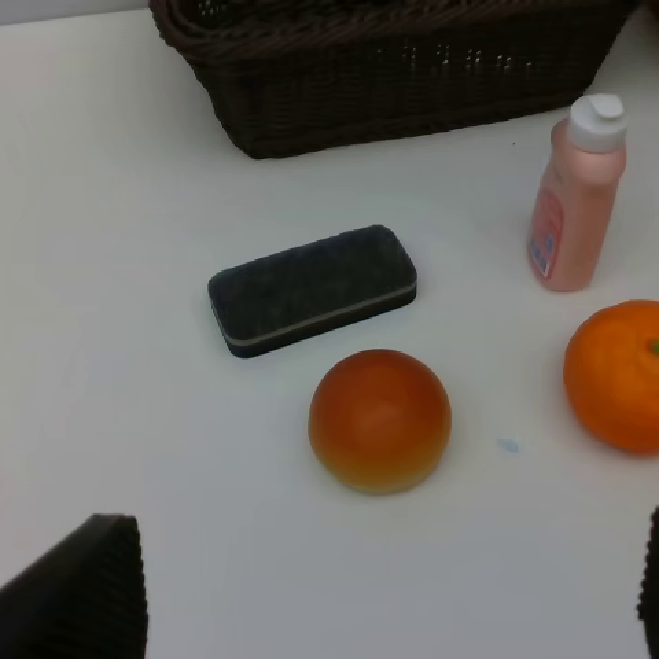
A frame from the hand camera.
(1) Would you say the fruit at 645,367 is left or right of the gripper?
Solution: right
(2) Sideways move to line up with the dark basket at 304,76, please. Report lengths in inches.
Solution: 1.5 in to the left
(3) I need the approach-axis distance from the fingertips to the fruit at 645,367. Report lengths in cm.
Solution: about 21.6 cm
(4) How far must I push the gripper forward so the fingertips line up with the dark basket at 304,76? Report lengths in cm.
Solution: about 36.5 cm
